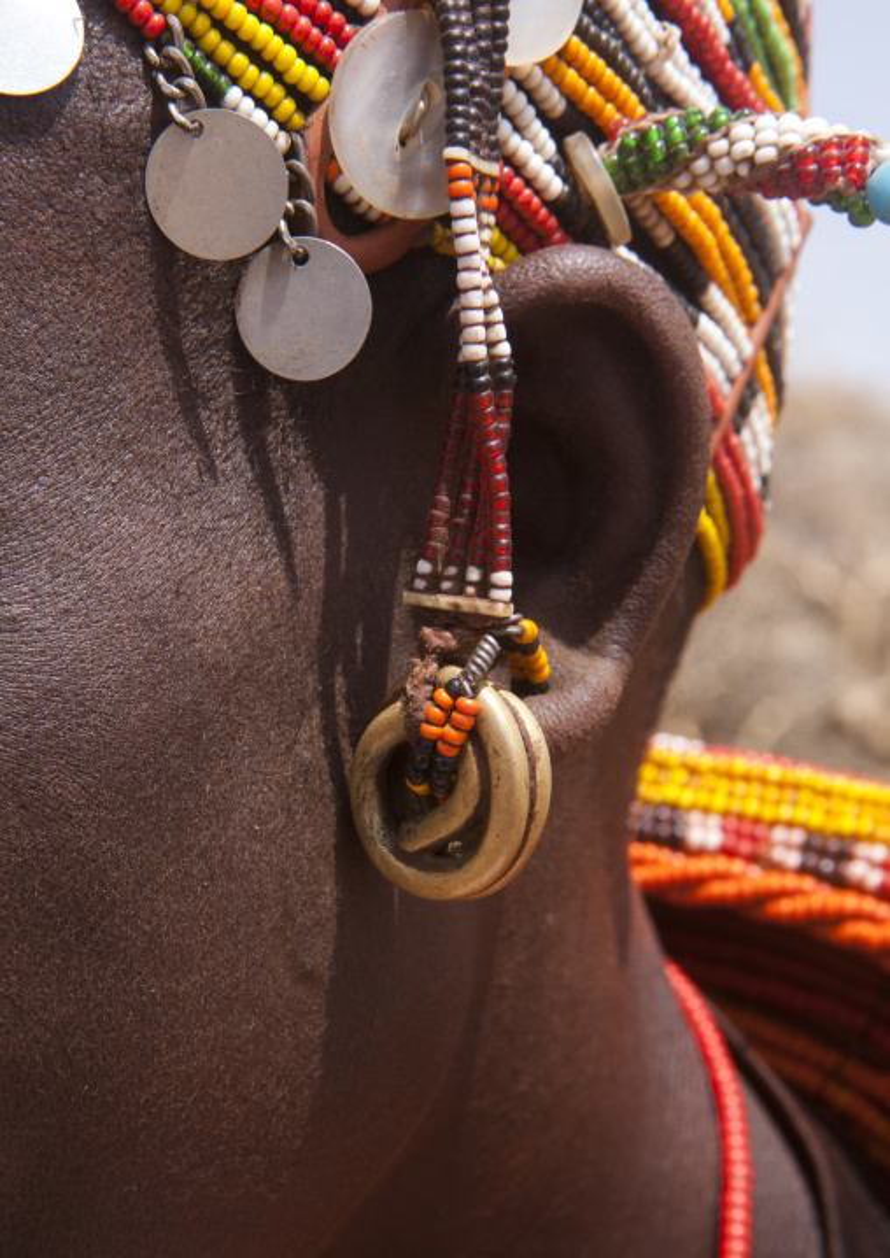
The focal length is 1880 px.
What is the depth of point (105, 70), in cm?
22.4
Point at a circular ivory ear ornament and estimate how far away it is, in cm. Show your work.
Location: (470, 810)
Edges: (374, 861), (543, 738)
Size in pixels = √((543 - 374)² + (861 - 738)²) = 209 px
True size ≈ 2.7 cm
Depth = focal length × true size / size in pixels = 1880 × 2.7 / 209 = 24.3 cm
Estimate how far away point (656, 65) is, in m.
0.272
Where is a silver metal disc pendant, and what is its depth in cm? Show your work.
Location: (216, 184)
Edges: (198, 109), (233, 256)
Size in pixels = √((233 - 198)² + (256 - 109)²) = 151 px
True size ≈ 1.8 cm
Depth = focal length × true size / size in pixels = 1880 × 1.8 / 151 = 22.4 cm
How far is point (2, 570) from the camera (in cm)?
22.4
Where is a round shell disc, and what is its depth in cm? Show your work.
Location: (393, 116)
Edges: (388, 14), (398, 218)
Size in pixels = √((398 - 388)² + (218 - 14)²) = 204 px
True size ≈ 2.6 cm
Depth = focal length × true size / size in pixels = 1880 × 2.6 / 204 = 24.0 cm
